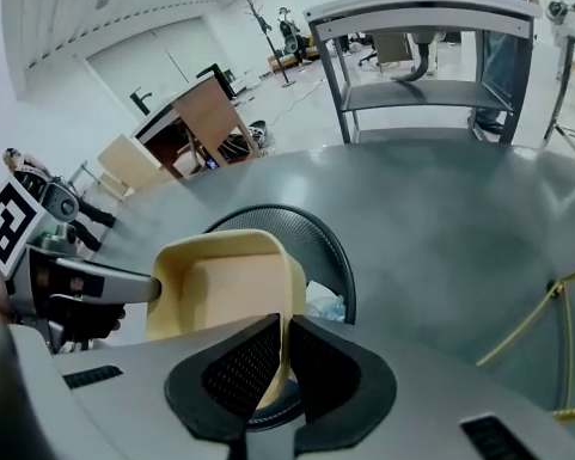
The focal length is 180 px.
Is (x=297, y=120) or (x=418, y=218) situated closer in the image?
(x=418, y=218)

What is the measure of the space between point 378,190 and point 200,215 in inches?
29.62

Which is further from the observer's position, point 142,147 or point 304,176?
point 142,147

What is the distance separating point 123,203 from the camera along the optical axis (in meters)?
1.880

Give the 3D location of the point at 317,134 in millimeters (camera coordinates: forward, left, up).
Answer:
(1392, -248, 793)

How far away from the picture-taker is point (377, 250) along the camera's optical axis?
0.410 m

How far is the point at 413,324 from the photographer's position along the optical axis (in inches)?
11.73

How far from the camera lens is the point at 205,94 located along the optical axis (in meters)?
0.826

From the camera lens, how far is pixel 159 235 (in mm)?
908

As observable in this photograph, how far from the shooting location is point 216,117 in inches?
36.40

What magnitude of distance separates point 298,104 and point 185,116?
67.32 inches

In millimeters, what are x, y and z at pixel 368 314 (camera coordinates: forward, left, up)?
(345, -172, -179)

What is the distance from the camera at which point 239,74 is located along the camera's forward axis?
418.3 centimetres

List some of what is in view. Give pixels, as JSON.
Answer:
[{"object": "bin", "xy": [324, 240]}, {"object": "container", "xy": [221, 284]}]

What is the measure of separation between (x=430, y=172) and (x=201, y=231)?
868 millimetres

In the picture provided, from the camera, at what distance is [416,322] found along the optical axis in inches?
11.70

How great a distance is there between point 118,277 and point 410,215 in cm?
56.0

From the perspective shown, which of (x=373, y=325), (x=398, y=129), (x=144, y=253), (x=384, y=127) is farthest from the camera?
(x=384, y=127)
